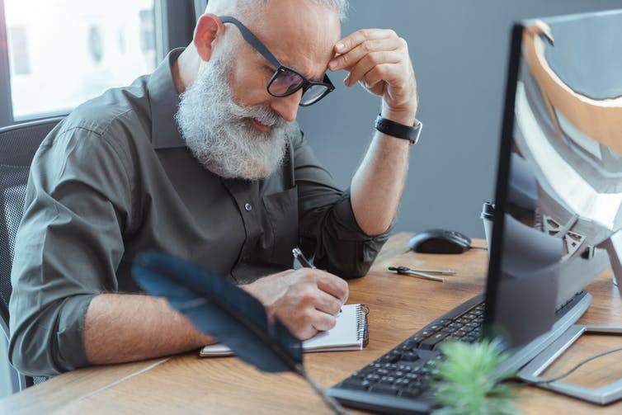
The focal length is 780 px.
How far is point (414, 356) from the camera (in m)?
1.043
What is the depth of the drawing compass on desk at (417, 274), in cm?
166.8
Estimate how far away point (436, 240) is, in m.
1.836
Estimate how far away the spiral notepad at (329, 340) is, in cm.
122.0
